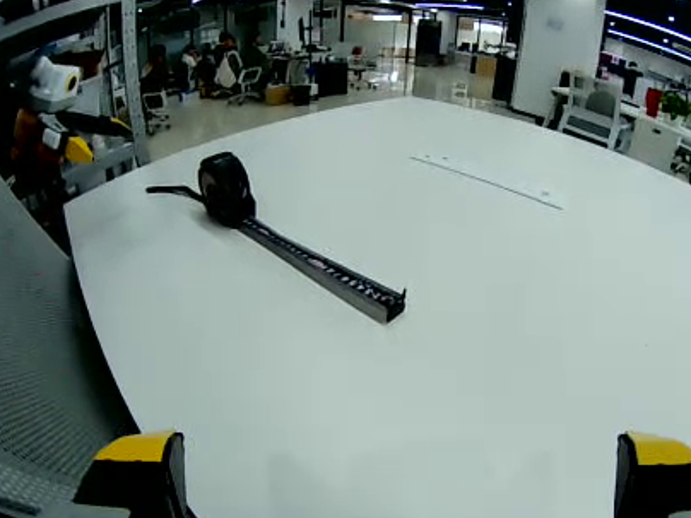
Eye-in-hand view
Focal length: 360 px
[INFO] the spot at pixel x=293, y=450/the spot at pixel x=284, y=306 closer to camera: the spot at pixel x=293, y=450
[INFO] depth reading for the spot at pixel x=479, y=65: 518.5 cm
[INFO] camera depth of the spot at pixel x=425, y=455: 21.2 cm
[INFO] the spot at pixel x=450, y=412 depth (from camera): 23.9 cm
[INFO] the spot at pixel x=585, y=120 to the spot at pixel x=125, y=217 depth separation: 174.4 cm
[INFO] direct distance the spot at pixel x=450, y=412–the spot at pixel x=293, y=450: 11.5 cm
